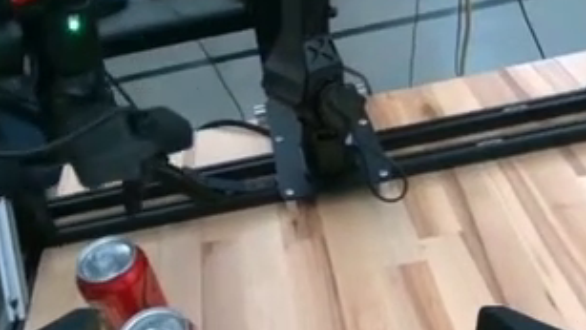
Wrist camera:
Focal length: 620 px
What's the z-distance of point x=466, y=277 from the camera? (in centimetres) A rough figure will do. 60 centimetres
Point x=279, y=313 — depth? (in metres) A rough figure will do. 0.60 metres
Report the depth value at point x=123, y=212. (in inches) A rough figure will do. 29 inches
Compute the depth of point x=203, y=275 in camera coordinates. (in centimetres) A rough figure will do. 65 centimetres
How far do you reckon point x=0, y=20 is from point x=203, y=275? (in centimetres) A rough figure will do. 33 centimetres
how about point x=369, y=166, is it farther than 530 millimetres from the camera yes
